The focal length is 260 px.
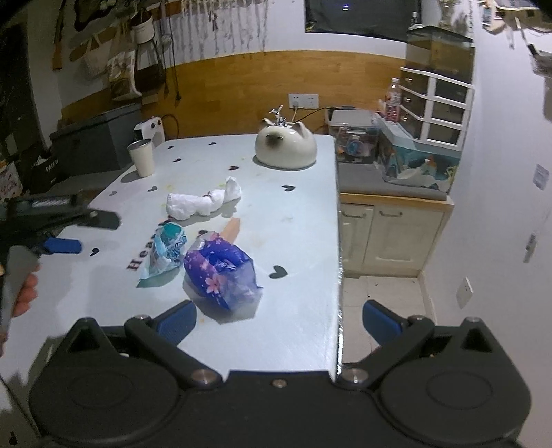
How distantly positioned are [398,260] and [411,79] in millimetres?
866

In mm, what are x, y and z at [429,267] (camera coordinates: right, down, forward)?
(754, 146, 1161)

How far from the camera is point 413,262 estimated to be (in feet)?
3.957

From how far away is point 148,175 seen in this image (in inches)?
27.37

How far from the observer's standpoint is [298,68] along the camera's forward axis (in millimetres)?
1196

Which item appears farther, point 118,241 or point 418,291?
point 418,291

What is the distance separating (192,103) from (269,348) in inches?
62.39

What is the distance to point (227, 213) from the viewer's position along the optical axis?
51.2 cm

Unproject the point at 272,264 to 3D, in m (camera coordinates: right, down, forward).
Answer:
(-0.014, 0.039, 0.396)

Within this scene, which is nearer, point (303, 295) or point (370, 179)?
point (303, 295)

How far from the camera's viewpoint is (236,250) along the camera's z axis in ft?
1.117

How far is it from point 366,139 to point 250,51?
2.734 feet

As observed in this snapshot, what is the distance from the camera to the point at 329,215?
48.5cm

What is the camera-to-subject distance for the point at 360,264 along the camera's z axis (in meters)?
1.260

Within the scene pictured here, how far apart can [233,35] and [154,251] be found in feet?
4.587

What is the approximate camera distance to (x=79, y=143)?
1.241m

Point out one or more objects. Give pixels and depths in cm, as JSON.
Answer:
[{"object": "teal wrapper", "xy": [166, 252], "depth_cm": 36.1}, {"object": "cat-shaped ceramic dome", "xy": [286, 148], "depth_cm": 61.4}, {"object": "crumpled white plastic bag", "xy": [200, 202], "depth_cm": 47.7}, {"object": "cream cup", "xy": [141, 157], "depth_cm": 64.7}, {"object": "purple floral packet", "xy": [223, 274], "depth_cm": 30.7}]

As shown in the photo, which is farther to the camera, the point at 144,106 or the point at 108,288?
the point at 144,106
